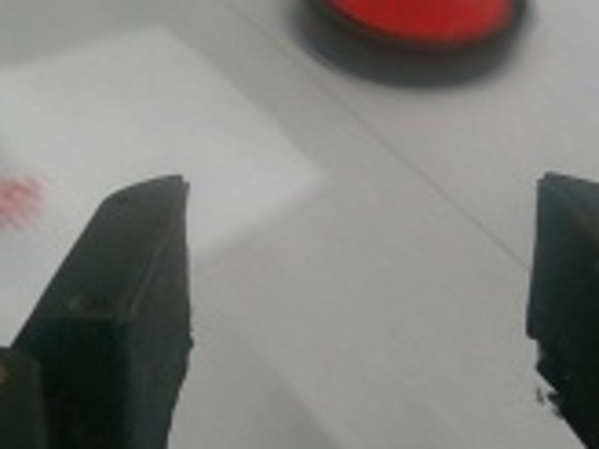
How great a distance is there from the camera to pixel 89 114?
20.1cm

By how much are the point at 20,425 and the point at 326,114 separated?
0.154 metres

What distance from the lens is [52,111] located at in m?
0.201

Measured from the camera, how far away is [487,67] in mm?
224

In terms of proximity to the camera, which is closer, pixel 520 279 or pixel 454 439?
pixel 454 439

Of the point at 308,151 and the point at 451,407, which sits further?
the point at 308,151

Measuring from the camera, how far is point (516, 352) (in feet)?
0.538

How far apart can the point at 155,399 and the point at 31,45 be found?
0.528 feet

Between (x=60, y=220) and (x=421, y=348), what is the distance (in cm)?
8.4

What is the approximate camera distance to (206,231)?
0.585 ft

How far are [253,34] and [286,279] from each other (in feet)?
0.288

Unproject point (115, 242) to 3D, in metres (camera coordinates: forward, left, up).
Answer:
(0.085, 0.020, -0.002)

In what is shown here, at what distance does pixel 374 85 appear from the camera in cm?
21.6

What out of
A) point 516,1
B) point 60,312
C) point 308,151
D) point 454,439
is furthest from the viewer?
point 516,1

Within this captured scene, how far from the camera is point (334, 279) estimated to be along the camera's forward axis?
0.172 m

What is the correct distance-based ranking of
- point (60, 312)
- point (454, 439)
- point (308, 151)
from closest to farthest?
point (60, 312) < point (454, 439) < point (308, 151)

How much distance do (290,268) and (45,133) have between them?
7.2 centimetres

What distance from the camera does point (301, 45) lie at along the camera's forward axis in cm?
22.5

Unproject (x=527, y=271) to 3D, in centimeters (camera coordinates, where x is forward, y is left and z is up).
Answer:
(17.8, -5.1, -1.0)

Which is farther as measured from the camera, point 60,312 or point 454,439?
point 454,439

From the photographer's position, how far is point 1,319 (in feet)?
0.525

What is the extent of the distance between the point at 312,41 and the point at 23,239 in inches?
3.95

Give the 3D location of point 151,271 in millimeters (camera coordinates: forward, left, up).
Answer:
(82, 15, -5)
